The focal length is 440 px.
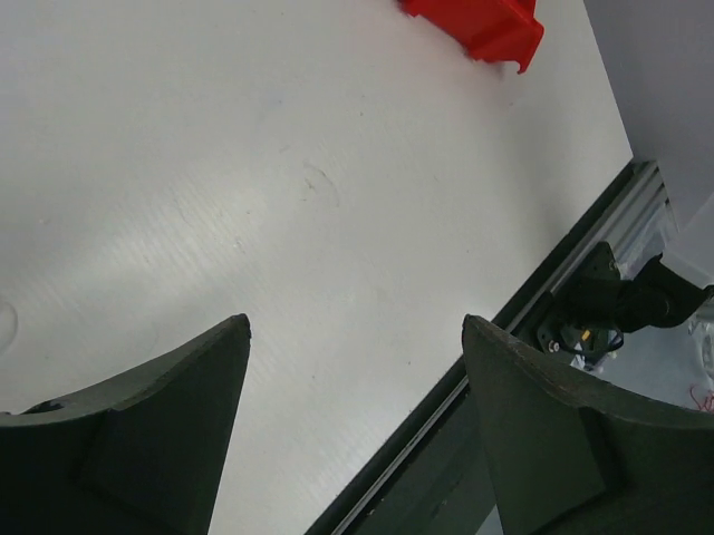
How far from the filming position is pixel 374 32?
15.62 inches

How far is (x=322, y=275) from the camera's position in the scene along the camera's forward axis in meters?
0.37

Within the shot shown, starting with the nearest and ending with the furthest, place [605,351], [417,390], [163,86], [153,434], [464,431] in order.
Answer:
[153,434] → [163,86] → [417,390] → [464,431] → [605,351]

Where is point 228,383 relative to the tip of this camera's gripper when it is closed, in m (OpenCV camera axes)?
(-0.037, 0.015, -0.022)

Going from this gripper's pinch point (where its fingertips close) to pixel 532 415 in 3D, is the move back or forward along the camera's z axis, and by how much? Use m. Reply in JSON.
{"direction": "back", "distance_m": 0.058}

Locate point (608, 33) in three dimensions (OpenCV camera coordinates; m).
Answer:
(0.353, -0.342, 0.615)

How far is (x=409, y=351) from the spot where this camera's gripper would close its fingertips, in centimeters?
28.1

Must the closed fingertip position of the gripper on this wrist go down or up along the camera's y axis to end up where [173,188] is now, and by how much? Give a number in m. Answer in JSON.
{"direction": "up", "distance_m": 0.077}

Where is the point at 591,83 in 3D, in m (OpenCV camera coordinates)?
(0.317, -0.261, 0.592)

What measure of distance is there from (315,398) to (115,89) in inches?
10.59

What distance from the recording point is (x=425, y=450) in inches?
16.88

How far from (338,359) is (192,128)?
21.5cm

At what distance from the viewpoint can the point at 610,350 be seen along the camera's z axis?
1.954 ft

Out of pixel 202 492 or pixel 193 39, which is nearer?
pixel 202 492

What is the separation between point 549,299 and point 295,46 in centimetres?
39.7

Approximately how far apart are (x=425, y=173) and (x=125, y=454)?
0.39m

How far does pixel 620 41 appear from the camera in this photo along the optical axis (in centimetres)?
61.6

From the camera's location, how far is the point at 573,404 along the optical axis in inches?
2.95

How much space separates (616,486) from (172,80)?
1.110 ft

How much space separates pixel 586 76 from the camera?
58.5 cm

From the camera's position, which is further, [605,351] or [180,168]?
[605,351]

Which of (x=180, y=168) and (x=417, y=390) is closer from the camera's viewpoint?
(x=180, y=168)

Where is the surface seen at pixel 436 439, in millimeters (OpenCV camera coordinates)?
(77, 166, 437)

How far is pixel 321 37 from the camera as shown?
1.206 ft

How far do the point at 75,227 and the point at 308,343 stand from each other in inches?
7.28

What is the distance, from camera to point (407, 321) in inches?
16.47

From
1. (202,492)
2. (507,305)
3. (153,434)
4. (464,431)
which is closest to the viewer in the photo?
(153,434)
